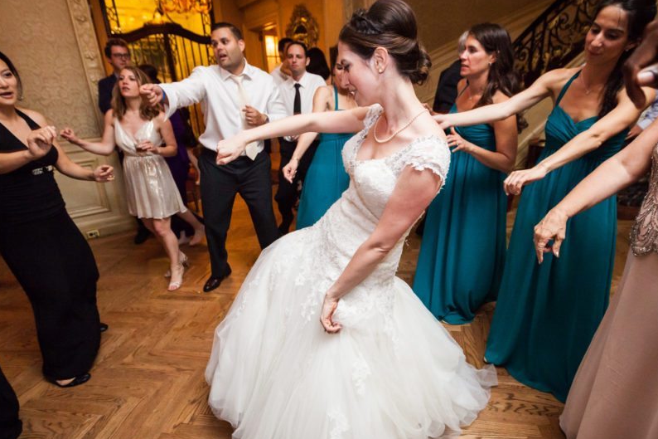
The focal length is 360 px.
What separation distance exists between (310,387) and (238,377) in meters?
0.42

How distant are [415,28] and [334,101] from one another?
4.84 feet

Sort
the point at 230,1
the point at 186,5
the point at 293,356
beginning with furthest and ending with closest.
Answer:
the point at 230,1 → the point at 186,5 → the point at 293,356

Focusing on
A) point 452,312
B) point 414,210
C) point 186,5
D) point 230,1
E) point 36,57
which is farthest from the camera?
point 230,1

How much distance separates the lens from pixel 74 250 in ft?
6.74

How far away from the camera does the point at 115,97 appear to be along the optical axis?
283 cm

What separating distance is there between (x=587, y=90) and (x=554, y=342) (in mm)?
1209

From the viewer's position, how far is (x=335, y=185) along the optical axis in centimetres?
240

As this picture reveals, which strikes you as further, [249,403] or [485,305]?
[485,305]

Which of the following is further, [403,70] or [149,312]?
[149,312]

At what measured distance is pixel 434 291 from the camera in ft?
7.84

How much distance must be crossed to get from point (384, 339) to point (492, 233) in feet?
4.38

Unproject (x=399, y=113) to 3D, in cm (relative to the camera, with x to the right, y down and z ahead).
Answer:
(23, -34, 117)

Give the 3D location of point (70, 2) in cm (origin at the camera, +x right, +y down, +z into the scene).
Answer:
(-252, -210, 364)

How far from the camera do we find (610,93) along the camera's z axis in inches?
58.9

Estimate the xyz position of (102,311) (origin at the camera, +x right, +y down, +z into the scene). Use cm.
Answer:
(-166, 68, 268)

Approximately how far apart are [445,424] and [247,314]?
1.00 m

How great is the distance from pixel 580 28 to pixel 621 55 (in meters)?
4.93

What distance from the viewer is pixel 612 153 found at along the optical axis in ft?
5.07

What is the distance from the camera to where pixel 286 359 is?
129 cm

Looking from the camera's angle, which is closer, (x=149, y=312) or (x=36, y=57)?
(x=149, y=312)

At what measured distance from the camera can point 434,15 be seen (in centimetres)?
611

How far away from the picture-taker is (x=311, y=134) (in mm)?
2510
